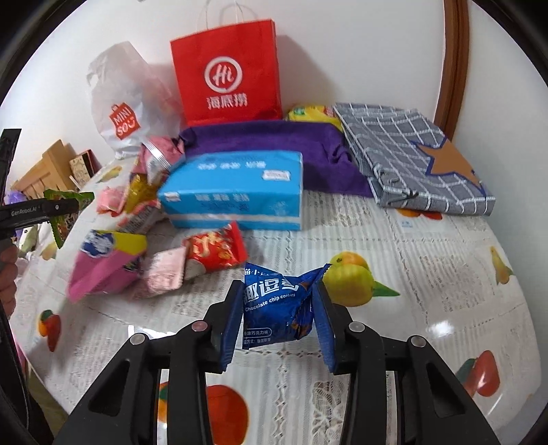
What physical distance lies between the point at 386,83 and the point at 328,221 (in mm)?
467

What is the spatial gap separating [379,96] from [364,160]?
0.326m

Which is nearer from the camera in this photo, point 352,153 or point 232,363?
point 232,363

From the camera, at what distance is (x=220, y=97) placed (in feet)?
1.256

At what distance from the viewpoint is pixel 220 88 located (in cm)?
36.8

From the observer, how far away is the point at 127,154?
0.439 metres

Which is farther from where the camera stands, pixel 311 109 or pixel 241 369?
pixel 311 109

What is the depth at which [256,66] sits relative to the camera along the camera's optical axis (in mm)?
324

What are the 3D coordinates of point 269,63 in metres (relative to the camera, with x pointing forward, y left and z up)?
(0.317, 0.018, 0.334)

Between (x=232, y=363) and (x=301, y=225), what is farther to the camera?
(x=301, y=225)

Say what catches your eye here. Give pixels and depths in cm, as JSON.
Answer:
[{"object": "blue tissue box", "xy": [236, 191], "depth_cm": 19.4}, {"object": "blue chocolate chip cookie packet", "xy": [274, 308], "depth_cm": 10.5}, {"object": "fruit-print tablecloth", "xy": [428, 274], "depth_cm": 17.8}, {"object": "grey checked bag", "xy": [411, 157], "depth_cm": 31.1}, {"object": "purple cloth", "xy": [260, 143], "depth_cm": 39.0}]

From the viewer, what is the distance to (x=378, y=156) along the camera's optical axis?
26.2 cm

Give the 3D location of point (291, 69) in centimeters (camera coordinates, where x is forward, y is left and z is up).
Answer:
(40.7, -3.3, 40.5)

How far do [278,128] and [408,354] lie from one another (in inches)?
17.51

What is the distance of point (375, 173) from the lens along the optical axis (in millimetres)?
249

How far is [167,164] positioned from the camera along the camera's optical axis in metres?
0.217

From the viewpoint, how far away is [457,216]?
0.236 m

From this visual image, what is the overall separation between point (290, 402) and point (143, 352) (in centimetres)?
11.2
